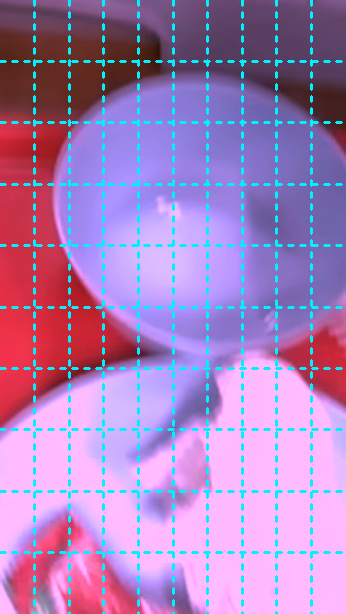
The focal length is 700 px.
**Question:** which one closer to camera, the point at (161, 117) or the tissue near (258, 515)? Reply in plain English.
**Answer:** Closer: the tissue near (258, 515)

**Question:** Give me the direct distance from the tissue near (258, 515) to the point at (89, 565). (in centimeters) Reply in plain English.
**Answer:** Straight line: 5.7 cm.

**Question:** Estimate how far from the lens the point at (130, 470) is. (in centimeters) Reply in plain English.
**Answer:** The depth is 26.4 cm.

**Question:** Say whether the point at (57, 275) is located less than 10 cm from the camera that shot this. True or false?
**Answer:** False

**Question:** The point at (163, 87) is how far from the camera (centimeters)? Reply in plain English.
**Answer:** The point at (163, 87) sits about 28.0 cm away.

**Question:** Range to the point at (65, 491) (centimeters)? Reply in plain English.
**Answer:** That's 25.7 cm.

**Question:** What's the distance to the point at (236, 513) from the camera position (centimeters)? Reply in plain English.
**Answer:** About 22.4 cm from the camera.

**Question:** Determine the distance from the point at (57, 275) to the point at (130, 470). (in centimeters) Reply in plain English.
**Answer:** About 8.3 cm, straight-line.

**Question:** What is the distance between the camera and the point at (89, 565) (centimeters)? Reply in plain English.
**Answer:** 24.0 cm, roughly.

